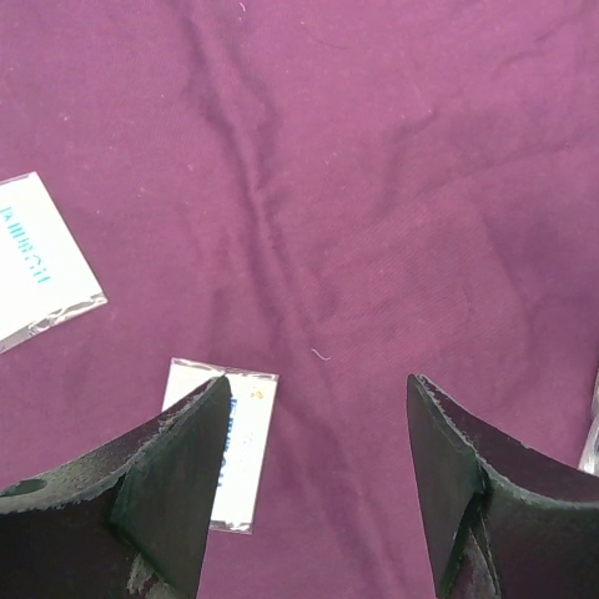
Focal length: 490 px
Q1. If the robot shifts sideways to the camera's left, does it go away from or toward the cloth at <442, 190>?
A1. Away from

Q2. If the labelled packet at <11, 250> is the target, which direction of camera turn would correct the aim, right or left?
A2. Left

